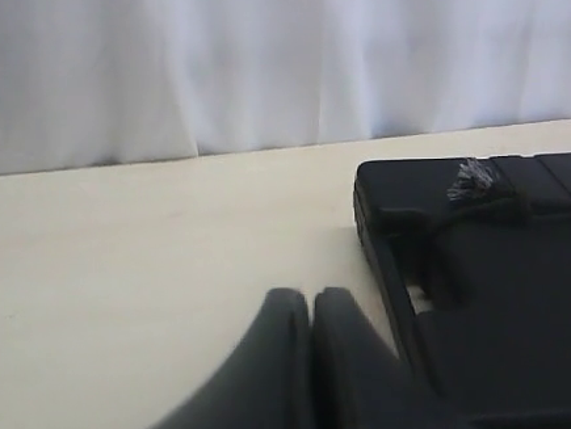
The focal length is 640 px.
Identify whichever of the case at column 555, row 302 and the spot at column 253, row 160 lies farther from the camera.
spot at column 253, row 160

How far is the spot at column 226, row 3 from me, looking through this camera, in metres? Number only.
0.622

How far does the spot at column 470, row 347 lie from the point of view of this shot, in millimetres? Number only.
341

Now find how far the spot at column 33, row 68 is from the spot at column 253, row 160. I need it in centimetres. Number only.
22.7

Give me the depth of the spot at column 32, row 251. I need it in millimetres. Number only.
539

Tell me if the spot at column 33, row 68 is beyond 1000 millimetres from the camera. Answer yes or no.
No.

